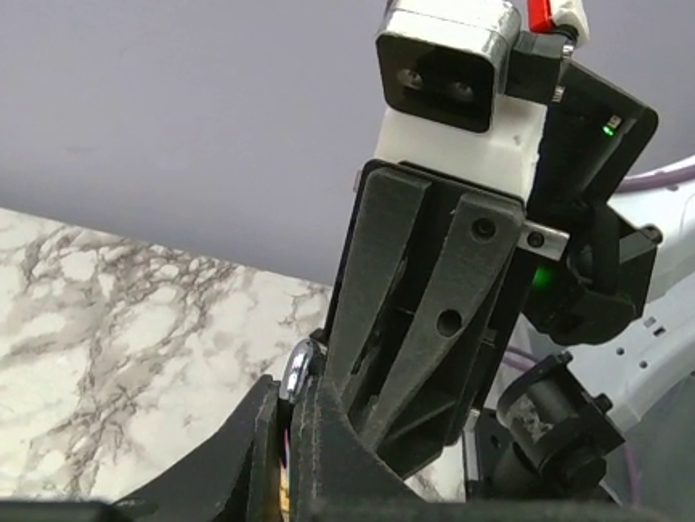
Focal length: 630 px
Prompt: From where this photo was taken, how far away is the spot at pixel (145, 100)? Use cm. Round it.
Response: The estimated depth of the spot at pixel (145, 100) from the camera is 70 cm.

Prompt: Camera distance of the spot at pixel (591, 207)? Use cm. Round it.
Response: In camera coordinates, the spot at pixel (591, 207) has a depth of 31 cm.

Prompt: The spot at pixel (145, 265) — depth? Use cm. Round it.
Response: Along the camera's viewing axis, the spot at pixel (145, 265) is 71 cm out.

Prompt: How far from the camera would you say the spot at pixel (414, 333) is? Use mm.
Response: In this image, the depth of the spot at pixel (414, 333) is roughly 209 mm.

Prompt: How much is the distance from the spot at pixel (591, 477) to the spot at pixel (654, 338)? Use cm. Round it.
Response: Measured point to point, the spot at pixel (591, 477) and the spot at pixel (654, 338) are 11 cm apart.

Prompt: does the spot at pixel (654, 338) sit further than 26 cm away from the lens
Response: Yes.

